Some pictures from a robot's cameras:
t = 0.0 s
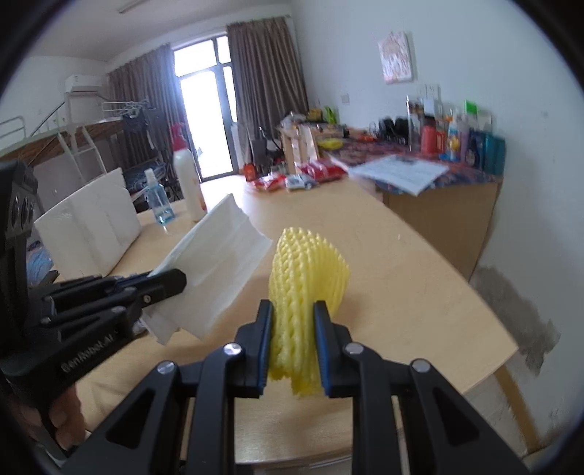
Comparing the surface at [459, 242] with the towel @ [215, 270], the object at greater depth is the surface at [459, 242].
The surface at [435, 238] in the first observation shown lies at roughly 589 millimetres from the camera.
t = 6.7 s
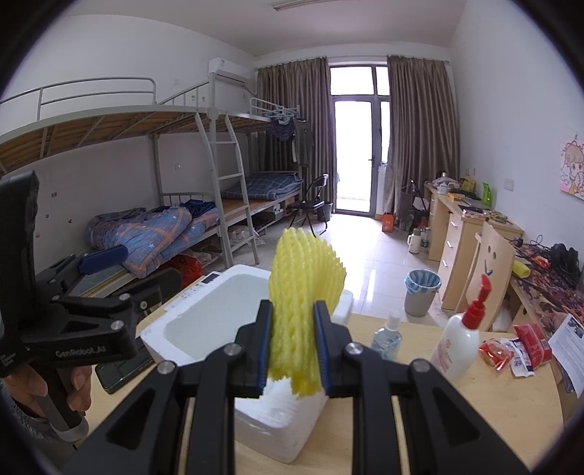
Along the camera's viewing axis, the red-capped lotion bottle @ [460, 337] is 189 millimetres out.
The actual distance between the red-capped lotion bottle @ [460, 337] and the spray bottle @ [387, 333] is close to 102 millimetres.
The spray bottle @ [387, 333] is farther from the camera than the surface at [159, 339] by 89 millimetres.
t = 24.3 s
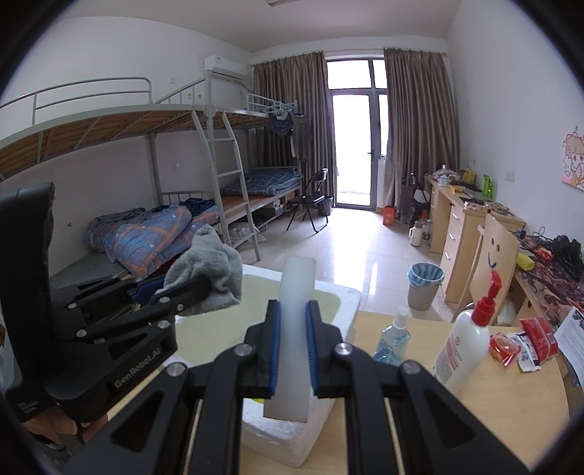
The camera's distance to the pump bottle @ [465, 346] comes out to 181 millimetres.
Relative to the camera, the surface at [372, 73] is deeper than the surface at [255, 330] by 2422 millimetres.
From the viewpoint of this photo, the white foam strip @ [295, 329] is 113 millimetres away.
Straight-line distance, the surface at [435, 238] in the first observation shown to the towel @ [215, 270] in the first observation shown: 656 millimetres.
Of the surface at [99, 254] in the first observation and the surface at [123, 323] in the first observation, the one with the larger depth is the surface at [99, 254] in the first observation.
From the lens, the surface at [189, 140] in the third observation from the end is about 3126 millimetres away.
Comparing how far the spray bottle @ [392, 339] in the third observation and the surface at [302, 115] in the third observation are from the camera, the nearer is the spray bottle @ [392, 339] in the third observation.
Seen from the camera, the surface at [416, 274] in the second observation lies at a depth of 1424 millimetres.
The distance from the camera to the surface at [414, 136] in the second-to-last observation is 2582 millimetres.
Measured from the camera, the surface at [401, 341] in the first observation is 164 millimetres away.
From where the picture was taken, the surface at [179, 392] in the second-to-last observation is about 60 millimetres away.
